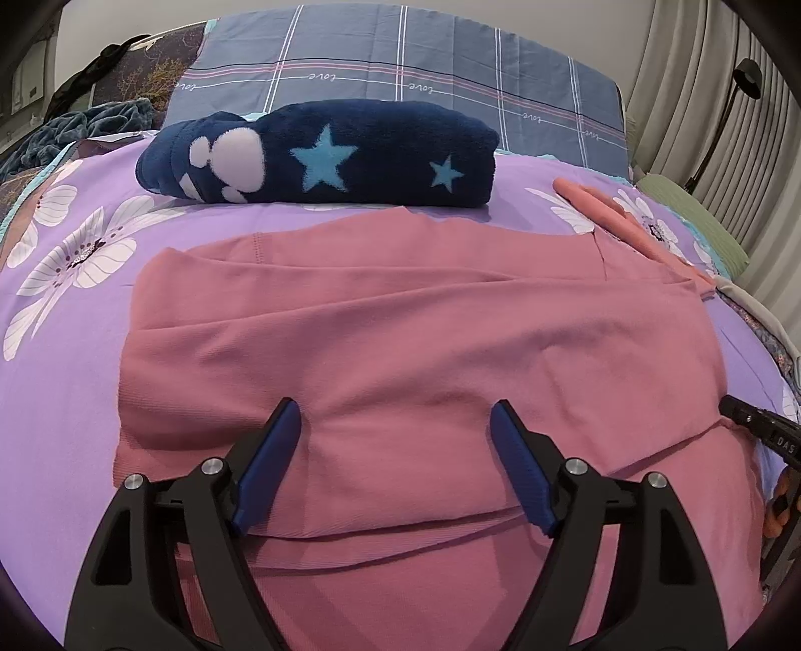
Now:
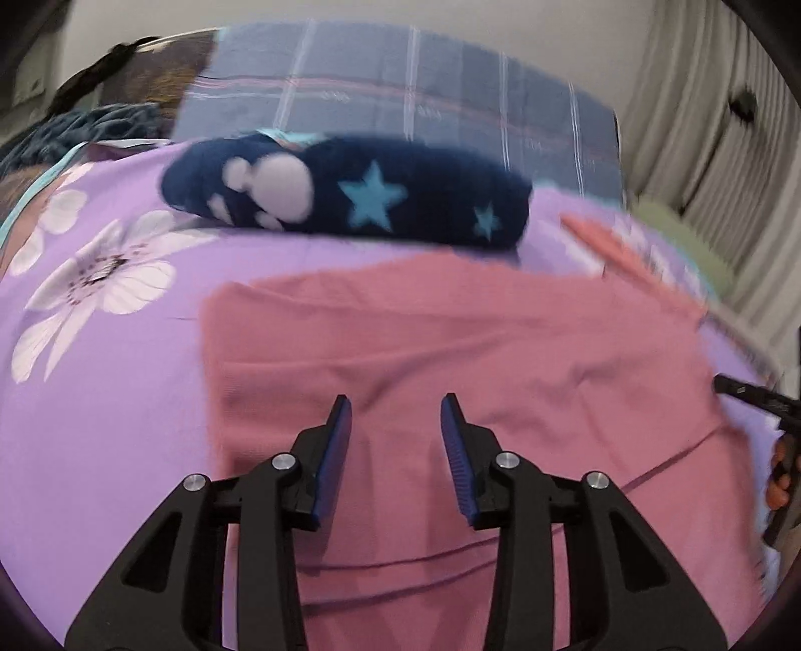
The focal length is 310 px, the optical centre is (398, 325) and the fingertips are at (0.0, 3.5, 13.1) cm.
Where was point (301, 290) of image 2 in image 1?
[233, 253]
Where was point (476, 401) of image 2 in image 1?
[418, 360]
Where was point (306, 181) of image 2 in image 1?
[261, 151]
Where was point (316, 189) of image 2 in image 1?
[269, 157]
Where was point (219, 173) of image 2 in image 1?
[187, 153]
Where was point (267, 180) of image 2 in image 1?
[226, 155]
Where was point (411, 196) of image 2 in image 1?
[364, 156]
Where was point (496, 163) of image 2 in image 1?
[461, 115]
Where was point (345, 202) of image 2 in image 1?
[299, 169]
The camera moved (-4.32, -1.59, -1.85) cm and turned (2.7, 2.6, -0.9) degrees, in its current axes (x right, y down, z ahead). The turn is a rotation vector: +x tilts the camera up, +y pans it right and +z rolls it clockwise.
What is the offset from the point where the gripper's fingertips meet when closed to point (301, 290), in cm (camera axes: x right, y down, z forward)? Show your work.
Match in image 1: (233, 253)
Lens distortion: too large to triangulate
Estimated depth ≈ 17.1 cm
Right of the camera ≈ -5.5 cm
Down from the camera ≈ -2.0 cm
Offset = (right, down, depth) - fingertips = (-5.5, -2.0, 17.1) - (0.0, 3.5, 13.1) = (-5.5, -5.5, 4.0) cm
Would the fingertips close on that exact spot? no
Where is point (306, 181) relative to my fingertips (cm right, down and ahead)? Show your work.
Match in image 1: (261, 151)
Lens distortion: too large to triangulate
Estimated depth ≈ 22.3 cm
Right of the camera ≈ -7.4 cm
Down from the camera ≈ -11.6 cm
Offset = (right, down, depth) - fingertips = (-7.4, -11.6, 22.3) - (0.0, 3.5, 13.1) = (-7.4, -15.1, 9.2) cm
Would the fingertips close on that exact spot? no
